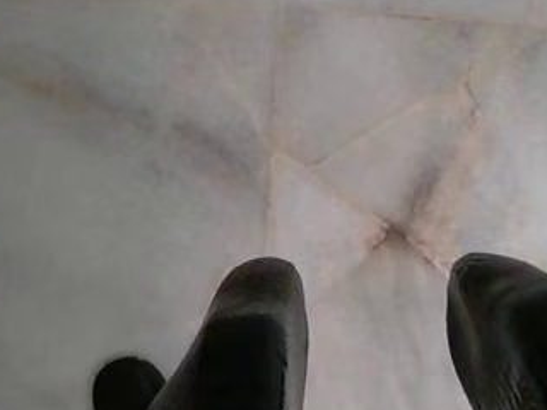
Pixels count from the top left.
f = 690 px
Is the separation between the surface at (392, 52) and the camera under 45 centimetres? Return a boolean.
False
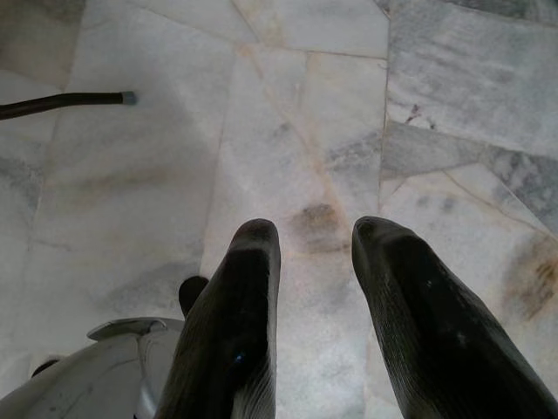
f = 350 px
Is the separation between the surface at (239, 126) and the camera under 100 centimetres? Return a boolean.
True
